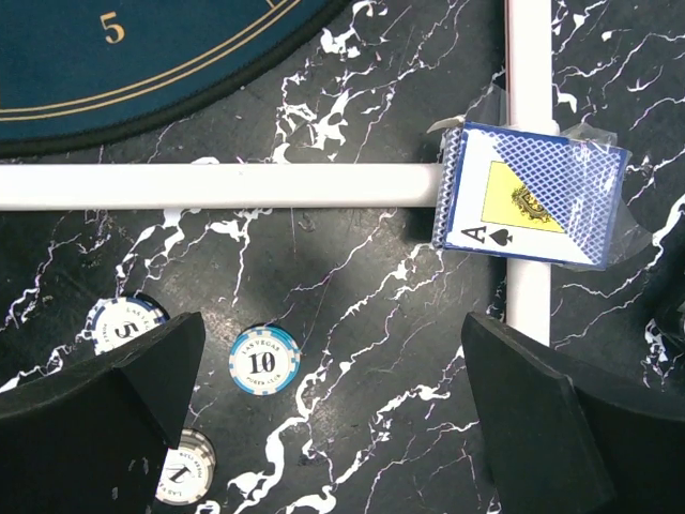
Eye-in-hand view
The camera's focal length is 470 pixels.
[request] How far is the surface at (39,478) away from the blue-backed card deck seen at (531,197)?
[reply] about 23.5 cm
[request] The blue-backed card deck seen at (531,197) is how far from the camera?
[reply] about 24.2 cm
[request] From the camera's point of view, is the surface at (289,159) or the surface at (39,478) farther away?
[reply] the surface at (289,159)
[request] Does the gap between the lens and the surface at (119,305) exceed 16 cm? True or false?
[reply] true
